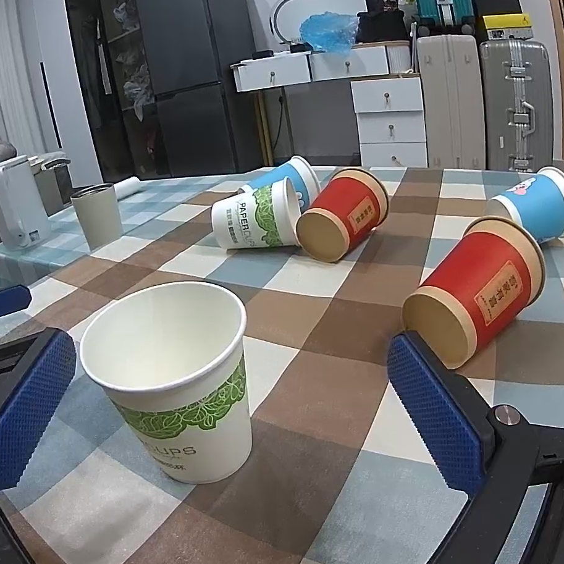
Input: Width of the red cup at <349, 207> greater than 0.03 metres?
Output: yes
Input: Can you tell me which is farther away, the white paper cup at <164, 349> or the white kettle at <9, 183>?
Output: the white kettle
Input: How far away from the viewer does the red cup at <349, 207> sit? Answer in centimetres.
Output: Somewhere near 32.8 centimetres.
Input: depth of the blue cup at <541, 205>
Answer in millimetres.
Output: It's about 244 millimetres away.
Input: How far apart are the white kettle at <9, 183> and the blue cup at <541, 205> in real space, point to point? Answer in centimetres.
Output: Looks like 100.3 centimetres.
